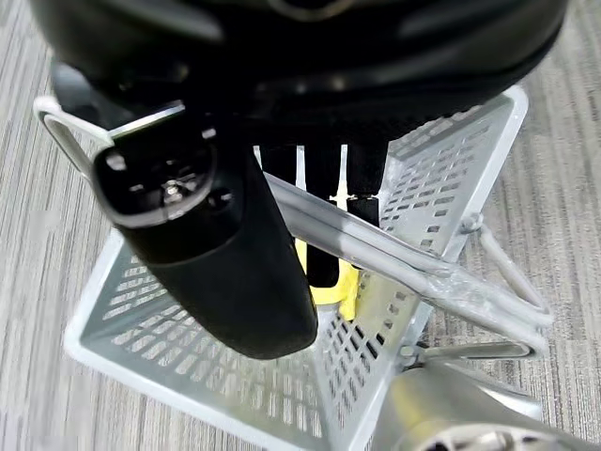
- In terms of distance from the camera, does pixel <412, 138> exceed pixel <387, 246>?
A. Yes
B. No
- A. Yes
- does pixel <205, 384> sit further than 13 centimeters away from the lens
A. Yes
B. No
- A. Yes
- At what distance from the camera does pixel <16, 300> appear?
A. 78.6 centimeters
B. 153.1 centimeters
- A. 78.6 centimeters
